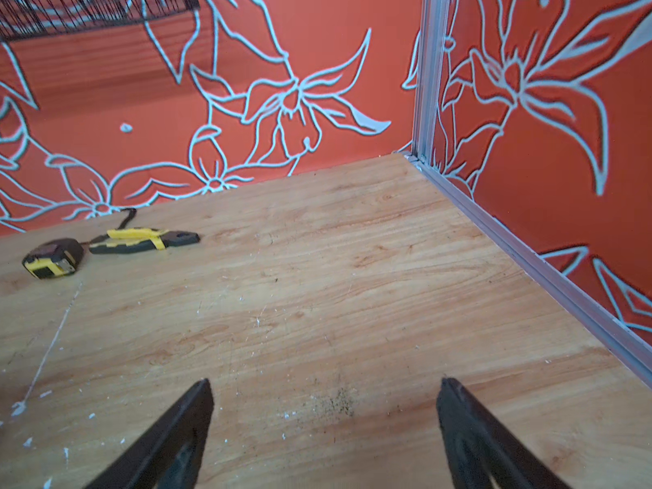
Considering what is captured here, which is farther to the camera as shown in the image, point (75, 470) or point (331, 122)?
point (331, 122)

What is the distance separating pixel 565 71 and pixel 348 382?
0.392 m

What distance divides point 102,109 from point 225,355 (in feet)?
1.571

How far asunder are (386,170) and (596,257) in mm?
329

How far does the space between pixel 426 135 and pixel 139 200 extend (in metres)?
0.628

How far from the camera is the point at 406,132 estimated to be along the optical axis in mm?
606

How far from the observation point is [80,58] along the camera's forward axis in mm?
428

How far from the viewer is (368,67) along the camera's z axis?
1.700 feet

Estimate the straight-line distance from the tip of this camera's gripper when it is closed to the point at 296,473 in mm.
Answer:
157

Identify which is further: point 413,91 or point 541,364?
point 413,91

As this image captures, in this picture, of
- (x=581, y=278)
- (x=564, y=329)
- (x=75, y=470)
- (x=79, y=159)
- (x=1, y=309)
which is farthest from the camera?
(x=79, y=159)

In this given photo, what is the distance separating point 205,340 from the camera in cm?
29.9

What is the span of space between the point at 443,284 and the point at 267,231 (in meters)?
0.264

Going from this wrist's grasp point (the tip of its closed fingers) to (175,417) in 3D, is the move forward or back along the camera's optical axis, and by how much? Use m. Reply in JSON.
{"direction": "back", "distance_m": 0.020}

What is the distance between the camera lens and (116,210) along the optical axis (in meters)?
0.575

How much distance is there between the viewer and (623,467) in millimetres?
187

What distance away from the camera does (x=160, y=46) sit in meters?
0.439

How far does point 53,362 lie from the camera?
301 mm

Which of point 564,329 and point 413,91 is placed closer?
point 564,329

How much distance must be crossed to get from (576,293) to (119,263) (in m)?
0.620

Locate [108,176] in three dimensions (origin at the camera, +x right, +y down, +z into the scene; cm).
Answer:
(-43.1, -12.7, 53.5)

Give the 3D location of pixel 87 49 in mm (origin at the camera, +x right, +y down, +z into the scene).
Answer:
(-379, -291, 424)

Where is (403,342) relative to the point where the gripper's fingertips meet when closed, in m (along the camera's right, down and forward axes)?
(0.077, 0.041, 0.175)

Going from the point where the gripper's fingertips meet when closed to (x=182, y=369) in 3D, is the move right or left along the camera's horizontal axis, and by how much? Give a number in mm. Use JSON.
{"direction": "left", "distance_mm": 143}

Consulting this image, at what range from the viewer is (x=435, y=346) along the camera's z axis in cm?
26.3

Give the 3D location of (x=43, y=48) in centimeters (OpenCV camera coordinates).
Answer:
(-43.8, -28.5, 41.3)

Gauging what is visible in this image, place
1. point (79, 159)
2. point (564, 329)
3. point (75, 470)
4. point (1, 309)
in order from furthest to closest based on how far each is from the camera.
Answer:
point (79, 159) > point (1, 309) > point (564, 329) > point (75, 470)
